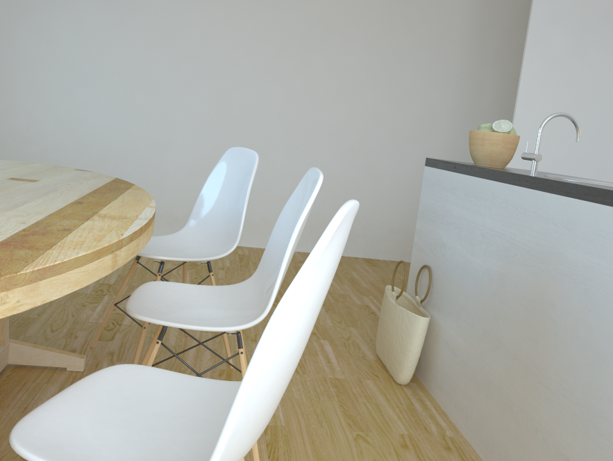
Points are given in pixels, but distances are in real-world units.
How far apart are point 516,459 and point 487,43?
13.2 ft

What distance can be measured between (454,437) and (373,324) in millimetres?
1229

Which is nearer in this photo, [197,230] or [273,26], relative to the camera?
[197,230]

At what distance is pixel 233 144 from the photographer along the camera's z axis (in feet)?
16.2

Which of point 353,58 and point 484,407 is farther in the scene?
point 353,58

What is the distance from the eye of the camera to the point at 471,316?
226cm

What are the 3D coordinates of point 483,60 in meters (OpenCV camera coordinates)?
(1.49, -1.42, 5.11)

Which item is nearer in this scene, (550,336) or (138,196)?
(550,336)

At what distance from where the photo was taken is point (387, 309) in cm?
277

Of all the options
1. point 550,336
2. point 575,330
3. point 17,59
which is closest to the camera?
point 575,330

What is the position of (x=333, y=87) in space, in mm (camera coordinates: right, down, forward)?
(221, -1170, 4977)

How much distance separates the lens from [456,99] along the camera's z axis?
5139 mm

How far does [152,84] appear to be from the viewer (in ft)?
15.7

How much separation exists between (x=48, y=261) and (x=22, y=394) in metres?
1.29

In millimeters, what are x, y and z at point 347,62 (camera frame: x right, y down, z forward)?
(334, -1371, 4959)

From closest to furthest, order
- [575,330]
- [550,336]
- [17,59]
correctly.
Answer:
[575,330], [550,336], [17,59]

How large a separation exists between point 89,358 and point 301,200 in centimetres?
122

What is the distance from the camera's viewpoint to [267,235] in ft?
16.8

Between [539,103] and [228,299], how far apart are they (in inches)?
108

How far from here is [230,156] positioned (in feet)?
8.80

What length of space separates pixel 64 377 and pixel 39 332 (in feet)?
1.64

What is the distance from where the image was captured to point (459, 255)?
2.40 metres

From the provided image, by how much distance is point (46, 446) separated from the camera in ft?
3.17
